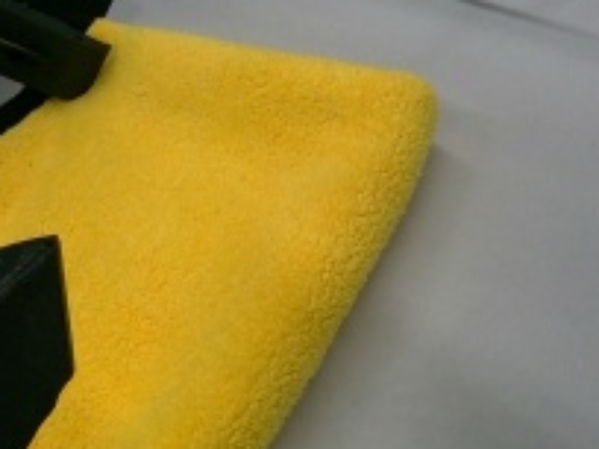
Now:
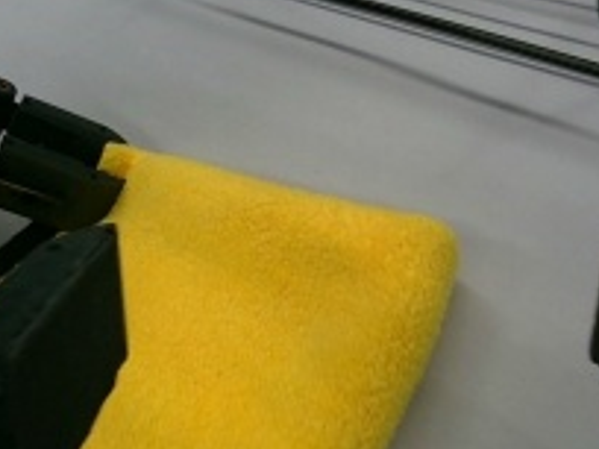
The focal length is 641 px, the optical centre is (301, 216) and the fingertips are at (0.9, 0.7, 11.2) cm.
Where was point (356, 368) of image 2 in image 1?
[347, 194]
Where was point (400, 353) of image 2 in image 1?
[387, 184]
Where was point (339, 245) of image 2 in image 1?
[330, 94]
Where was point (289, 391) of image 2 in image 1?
[285, 215]
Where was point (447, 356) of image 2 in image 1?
[426, 196]
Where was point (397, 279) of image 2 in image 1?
[383, 122]
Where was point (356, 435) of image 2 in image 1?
[346, 250]
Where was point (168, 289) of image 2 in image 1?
[165, 145]
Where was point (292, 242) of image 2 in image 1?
[286, 94]
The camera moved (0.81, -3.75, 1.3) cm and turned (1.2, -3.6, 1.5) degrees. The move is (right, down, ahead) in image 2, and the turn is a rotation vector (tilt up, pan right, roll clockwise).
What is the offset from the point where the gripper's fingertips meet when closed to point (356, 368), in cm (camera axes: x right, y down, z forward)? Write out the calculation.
In image 1: (347, 194)
Lens distortion: small
Without the rotation = (347, 194) rotated by (-1.2, 3.6, -1.5) degrees = (387, 206)
Disparity in y = 206 − 368 = -162 px
Pixels from centre = 206 − 216 = -10 px
Depth = (focal length × move down − pixels from centre × move ahead) ÷ disparity = (641 × (-3.75) − (-10) × 1.3) ÷ (-162) = (-2403.75 − (-13)) ÷ (-162) = -2390.75 ÷ (-162) = 14.8 cm
Right of the camera = (x − centre x) × depth ÷ focal length = (356 − 301) × 14.8 ÷ 641 = 1.3 cm
Down from the camera = (y − centre y) × depth ÷ focal length = (368 − 216) × 14.8 ÷ 641 = 3.5 cm
From the fingertips = (right, down, depth) − fingertips = (1.3, 3.5, 14.8) − (0.9, 0.7, 11.2) = (0.4, 2.8, 3.6) cm
Between the fingers? no
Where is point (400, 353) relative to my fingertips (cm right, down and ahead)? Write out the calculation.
In image 1: (387, 184)
Lens distortion: small
Without the rotation = (387, 184) rotated by (-1.2, 3.6, -1.5) degrees = (428, 194)
Disparity in y = 194 − 353 = -159 px
Pixels from centre = 194 − 216 = -22 px
Depth = (focal length × move down − pixels from centre × move ahead) ÷ disparity = (641 × (-3.75) − (-22) × 1.3) ÷ (-159) = (-2403.75 − (-28.6)) ÷ (-159) = -2375.15 ÷ (-159) = 14.9 cm
Right of the camera = (x − centre x) × depth ÷ focal length = (400 − 301) × 14.9 ÷ 641 = 2.3 cm
Down from the camera = (y − centre y) × depth ÷ focal length = (353 − 216) × 14.9 ÷ 641 = 3.2 cm
From the fingertips = (right, down, depth) − fingertips = (2.3, 3.2, 14.9) − (0.9, 0.7, 11.2) = (1.4, 2.5, 3.7) cm
Between the fingers? no
